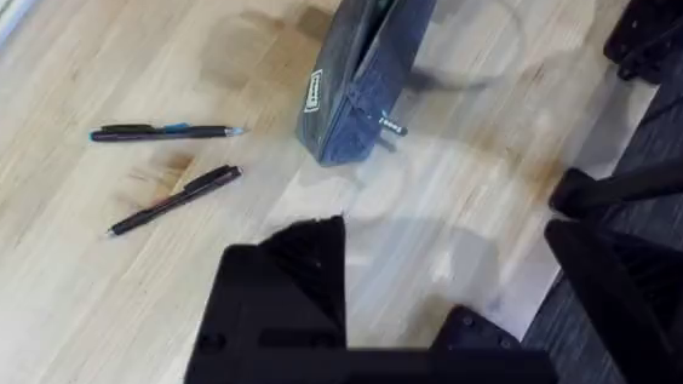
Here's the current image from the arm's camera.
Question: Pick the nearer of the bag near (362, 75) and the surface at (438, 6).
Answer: the bag near (362, 75)

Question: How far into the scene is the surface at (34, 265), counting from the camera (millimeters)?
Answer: 414 mm

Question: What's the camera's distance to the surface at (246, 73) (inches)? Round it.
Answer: 17 in

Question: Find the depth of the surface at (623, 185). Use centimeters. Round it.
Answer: 35 cm

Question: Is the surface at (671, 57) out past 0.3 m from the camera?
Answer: yes

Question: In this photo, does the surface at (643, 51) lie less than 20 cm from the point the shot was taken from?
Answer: no

